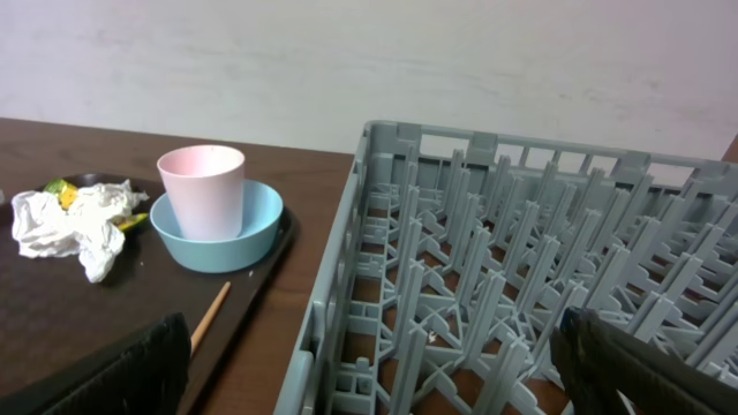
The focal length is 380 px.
Query: quick check: the cup at 205,208 to the left of gripper?
(A) No
(B) Yes
Result: (B) Yes
Query: which direction does the big square grey plastic crate at 452,257 need to be dragged to reach the tray at 65,315, right or left?
(A) left
(B) right
Result: (A) left
Query: vertically in the picture, does the tray at 65,315 go down or up to reach the cup at 205,208?
(A) up
(B) down
Result: (A) up
